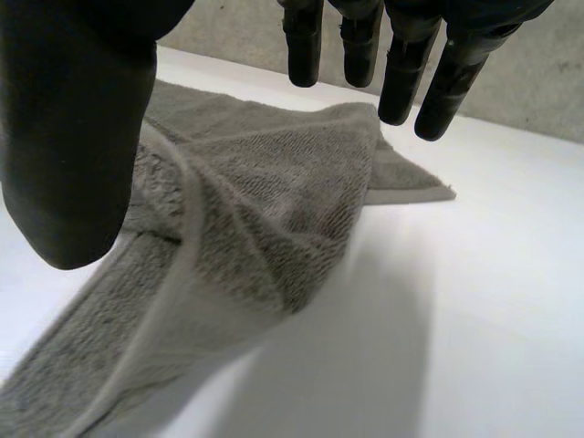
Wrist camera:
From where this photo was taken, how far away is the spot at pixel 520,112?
Approx. 60.3 cm.

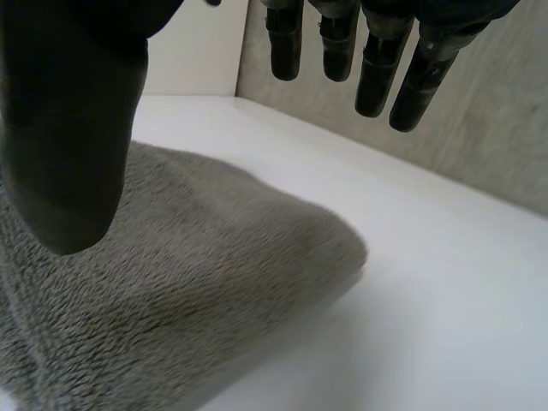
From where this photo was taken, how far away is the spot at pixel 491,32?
Approx. 51.2 cm.

